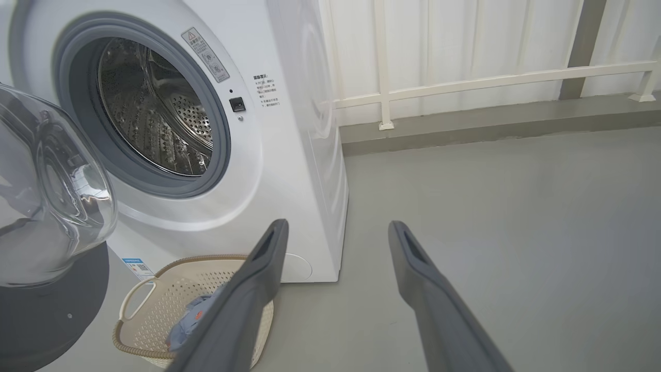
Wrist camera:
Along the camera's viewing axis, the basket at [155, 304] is 0.547 metres out.
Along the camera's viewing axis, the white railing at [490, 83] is 1.053 metres out.
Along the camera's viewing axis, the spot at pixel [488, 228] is 0.669 metres out.
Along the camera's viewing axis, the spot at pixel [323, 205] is 0.514 metres out.
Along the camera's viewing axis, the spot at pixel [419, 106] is 1.251 metres out.
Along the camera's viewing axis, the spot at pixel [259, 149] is 0.438 metres out.
